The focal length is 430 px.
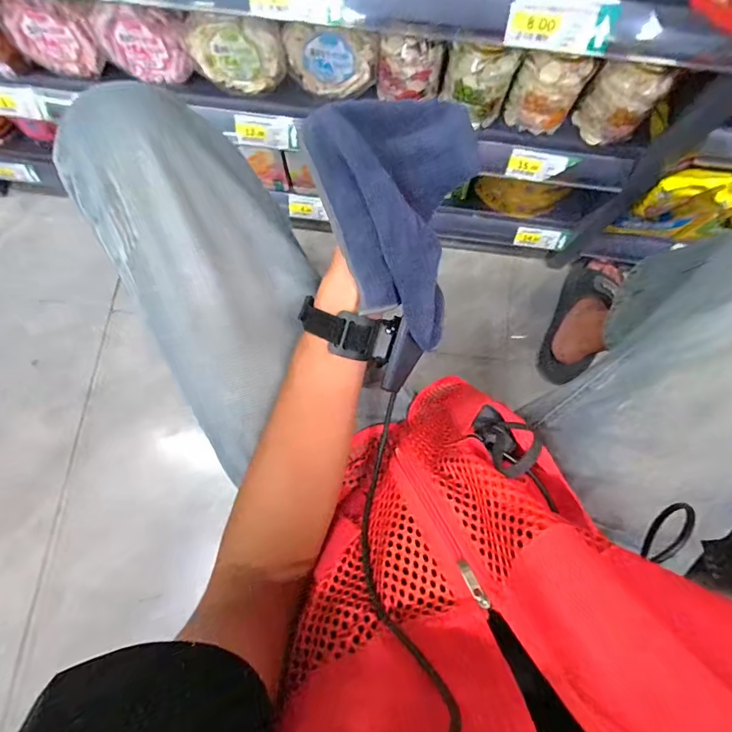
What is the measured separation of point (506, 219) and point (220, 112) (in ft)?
1.600

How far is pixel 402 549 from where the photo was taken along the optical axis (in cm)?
32.1

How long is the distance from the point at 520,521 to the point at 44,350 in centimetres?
85.3

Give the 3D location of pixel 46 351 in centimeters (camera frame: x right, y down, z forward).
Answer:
(-58.2, -2.8, 76.9)

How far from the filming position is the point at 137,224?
0.318m

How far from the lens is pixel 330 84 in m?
0.555

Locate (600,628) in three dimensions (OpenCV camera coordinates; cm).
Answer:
(12.2, 13.6, 22.8)

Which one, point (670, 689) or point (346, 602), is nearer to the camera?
point (670, 689)

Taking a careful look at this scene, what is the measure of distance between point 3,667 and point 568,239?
46.53 inches

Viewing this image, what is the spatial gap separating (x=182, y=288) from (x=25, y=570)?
2.348 feet

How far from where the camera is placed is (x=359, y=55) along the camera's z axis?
0.513 m

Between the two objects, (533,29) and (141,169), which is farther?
(533,29)

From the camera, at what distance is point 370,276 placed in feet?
1.051

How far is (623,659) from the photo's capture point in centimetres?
21.5

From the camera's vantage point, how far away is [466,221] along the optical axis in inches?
29.79

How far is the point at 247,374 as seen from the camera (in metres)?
0.363

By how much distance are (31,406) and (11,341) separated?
11.91 inches

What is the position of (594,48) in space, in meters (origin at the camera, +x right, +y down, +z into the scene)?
(0.221, -0.308, 0.408)

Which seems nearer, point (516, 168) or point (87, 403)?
point (516, 168)

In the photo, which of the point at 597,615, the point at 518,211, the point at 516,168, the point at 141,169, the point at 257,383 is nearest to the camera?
the point at 597,615

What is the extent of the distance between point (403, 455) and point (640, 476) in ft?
0.722

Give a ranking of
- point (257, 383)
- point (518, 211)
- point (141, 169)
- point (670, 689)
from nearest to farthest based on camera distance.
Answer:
point (670, 689) → point (141, 169) → point (257, 383) → point (518, 211)

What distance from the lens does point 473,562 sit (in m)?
0.305
